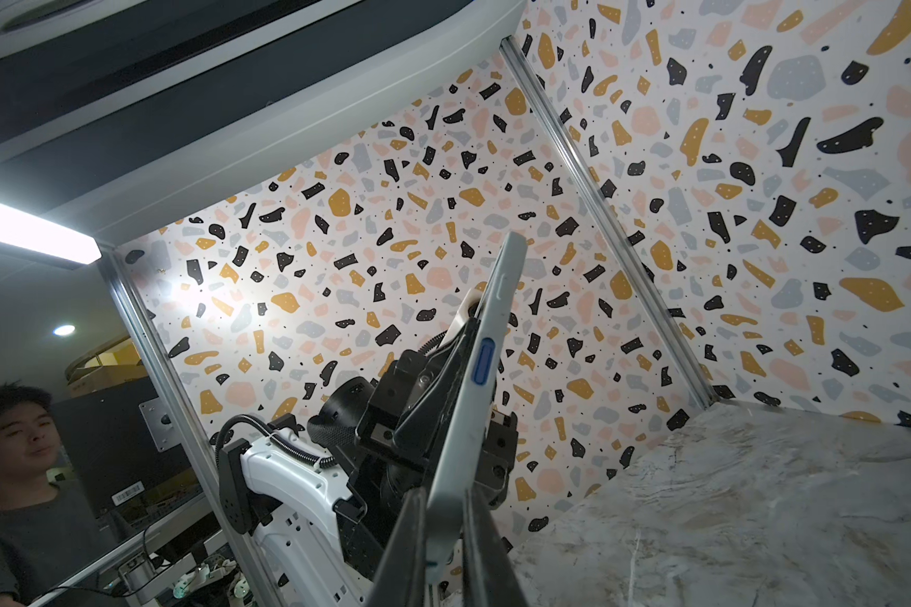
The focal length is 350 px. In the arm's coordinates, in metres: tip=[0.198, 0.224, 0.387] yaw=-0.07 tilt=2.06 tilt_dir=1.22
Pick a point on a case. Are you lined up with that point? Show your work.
Case: pixel (472, 409)
Spot straight below the gripper: below the image
Offset right in the image ≈ 0.018 m
Offset up in the image ≈ 0.015 m
Image right, in the arm's axes = (cos(yaw), sin(yaw)) = (cos(-0.07), sin(-0.07)) = (0.998, -0.070)
Image up, in the arm's axes = (-sin(yaw), cos(yaw)) = (0.070, 0.998)
Move = offset right * image right + offset up * image up = 0.018 * (0.998, -0.070) + 0.015 * (0.070, 0.998) = (0.019, 0.014) m
Target = tip + move = (0.198, 0.224) + (0.019, 0.014) = (0.217, 0.238) m
Distance to move = sqrt(0.019^2 + 0.014^2) = 0.024 m
Lined up (within 0.02 m)? 0.024 >= 0.02, so no
